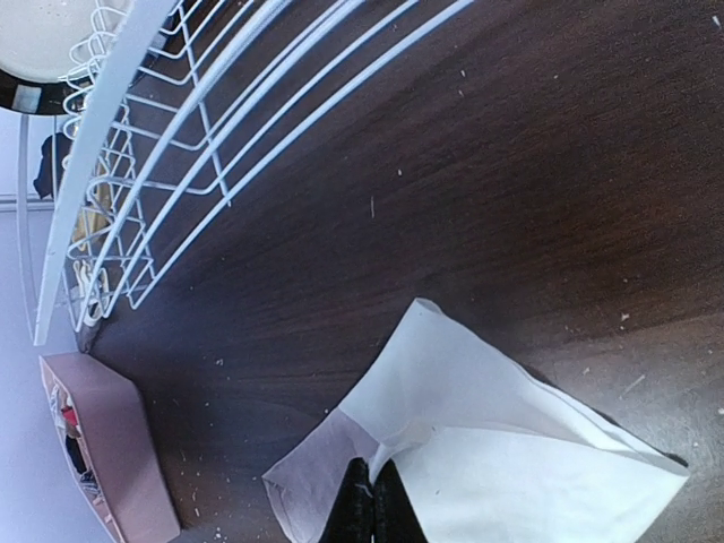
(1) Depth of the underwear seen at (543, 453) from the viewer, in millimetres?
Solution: Around 132 millimetres.
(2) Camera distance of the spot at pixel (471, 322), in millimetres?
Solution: Looks like 149 millimetres.
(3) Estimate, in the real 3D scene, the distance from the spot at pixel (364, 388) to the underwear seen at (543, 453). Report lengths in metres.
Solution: They're about 0.089 metres apart.
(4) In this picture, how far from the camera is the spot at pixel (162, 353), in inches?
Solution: 12.3 inches.
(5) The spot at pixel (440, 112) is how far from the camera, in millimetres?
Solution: Roughly 147 millimetres.
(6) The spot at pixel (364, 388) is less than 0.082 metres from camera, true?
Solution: No
